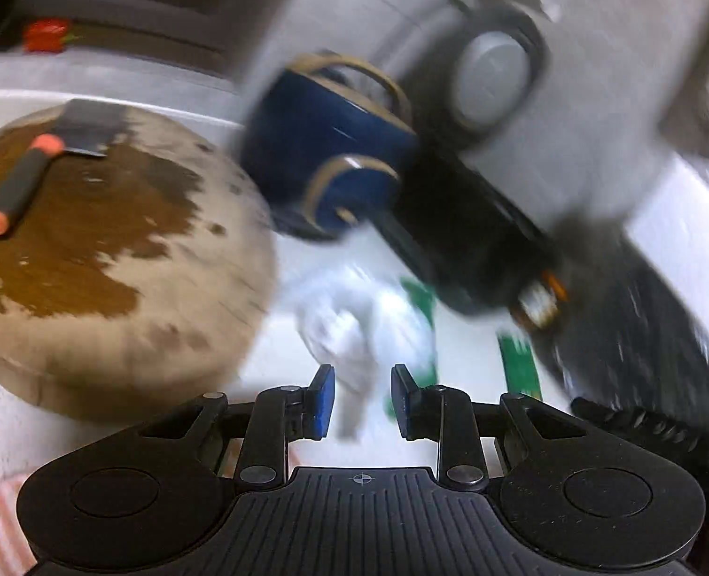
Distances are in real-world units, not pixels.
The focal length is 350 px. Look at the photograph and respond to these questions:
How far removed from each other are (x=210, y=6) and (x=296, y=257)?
42.1 cm

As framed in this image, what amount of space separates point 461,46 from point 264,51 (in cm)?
30.6

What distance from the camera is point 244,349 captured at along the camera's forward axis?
218 mm

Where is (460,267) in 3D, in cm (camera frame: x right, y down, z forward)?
(15.2, -3.0, 48.5)

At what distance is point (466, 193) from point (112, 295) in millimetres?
443

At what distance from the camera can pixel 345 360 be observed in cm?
31.0

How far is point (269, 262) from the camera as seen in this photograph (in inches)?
11.22

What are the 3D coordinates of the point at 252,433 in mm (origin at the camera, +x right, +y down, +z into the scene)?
(-24, 34, 75)

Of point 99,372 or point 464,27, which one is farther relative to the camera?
point 464,27

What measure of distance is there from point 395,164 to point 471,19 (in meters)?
0.33

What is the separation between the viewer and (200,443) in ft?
0.23

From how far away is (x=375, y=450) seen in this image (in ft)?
0.87

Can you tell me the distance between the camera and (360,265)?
47.5cm

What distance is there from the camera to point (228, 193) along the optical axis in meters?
0.32

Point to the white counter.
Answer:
[285,273]

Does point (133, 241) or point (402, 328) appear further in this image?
point (402, 328)

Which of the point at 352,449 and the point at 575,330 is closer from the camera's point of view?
the point at 352,449

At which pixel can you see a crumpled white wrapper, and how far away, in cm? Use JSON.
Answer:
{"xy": [361, 326], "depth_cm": 31.4}

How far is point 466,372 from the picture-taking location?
42.2 centimetres

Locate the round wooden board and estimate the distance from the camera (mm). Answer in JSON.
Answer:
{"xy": [126, 269], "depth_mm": 196}
